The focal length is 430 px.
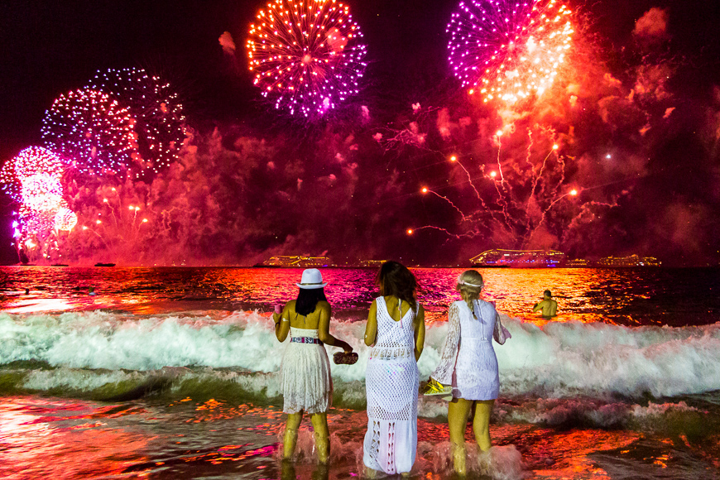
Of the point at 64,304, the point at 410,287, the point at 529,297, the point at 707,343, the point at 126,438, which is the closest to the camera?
the point at 410,287

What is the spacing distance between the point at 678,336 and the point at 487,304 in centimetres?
1076

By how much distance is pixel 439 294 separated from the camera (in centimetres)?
3975

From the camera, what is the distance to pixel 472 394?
14.1 feet

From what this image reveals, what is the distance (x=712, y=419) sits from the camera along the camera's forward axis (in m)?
6.77

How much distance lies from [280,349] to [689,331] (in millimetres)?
11333

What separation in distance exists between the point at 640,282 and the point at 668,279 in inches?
690

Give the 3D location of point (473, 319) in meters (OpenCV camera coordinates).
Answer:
(1.17, 0.81, 4.39)

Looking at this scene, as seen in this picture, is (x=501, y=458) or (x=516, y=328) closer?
(x=501, y=458)

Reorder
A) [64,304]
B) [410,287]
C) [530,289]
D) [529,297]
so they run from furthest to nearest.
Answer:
1. [530,289]
2. [529,297]
3. [64,304]
4. [410,287]

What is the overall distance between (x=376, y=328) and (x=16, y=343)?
1222cm

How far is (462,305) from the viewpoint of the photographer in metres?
4.42

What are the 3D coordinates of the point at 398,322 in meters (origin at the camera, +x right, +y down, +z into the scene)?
(0.38, 0.81, 4.20)

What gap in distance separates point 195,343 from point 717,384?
11875 millimetres

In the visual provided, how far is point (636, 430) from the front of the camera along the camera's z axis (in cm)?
632

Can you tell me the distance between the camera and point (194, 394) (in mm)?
8359

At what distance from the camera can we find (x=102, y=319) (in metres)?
13.0

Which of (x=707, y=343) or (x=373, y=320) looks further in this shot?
(x=707, y=343)

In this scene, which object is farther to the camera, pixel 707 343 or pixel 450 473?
pixel 707 343

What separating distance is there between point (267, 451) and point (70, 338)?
8.91 meters

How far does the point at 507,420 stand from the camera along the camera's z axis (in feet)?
22.3

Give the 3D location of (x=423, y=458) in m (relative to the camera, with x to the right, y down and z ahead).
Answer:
(0.76, 2.62, 5.11)

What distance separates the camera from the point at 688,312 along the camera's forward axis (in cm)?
2747
